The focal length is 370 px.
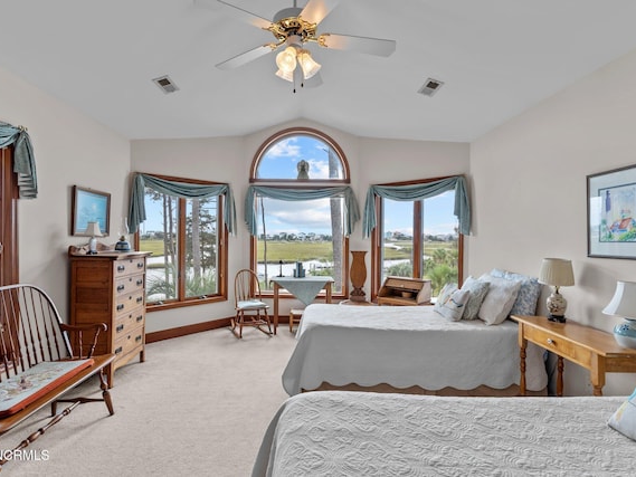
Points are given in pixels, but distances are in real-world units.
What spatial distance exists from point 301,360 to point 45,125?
290 centimetres

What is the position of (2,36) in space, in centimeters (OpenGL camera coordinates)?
(-201, 129, -229)

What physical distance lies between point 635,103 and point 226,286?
461 cm

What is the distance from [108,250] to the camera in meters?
3.78

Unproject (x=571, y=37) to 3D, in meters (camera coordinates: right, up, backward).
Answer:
(1.59, 1.26, -2.37)

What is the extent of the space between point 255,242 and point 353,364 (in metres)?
2.95

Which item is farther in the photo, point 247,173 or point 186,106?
point 247,173

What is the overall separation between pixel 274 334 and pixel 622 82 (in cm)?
416

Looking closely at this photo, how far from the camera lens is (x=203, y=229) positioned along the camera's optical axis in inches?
200

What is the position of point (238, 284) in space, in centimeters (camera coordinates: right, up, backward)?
(-115, -66, -528)

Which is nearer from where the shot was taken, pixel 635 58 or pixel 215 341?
pixel 635 58

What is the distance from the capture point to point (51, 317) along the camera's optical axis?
3.04m

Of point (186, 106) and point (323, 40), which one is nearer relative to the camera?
point (323, 40)

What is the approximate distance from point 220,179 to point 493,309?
3.72m

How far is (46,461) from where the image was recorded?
212 centimetres

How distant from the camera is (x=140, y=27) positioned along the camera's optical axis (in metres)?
2.50

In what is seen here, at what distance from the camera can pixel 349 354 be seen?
289 cm

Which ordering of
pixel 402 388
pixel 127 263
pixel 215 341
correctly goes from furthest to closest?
pixel 215 341
pixel 127 263
pixel 402 388

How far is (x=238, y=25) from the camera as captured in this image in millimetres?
2734

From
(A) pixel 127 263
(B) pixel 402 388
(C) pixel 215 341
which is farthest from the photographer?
(C) pixel 215 341

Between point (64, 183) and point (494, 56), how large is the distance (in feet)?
12.3

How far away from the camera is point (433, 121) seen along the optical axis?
13.7ft

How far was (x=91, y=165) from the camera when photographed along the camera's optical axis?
370 cm
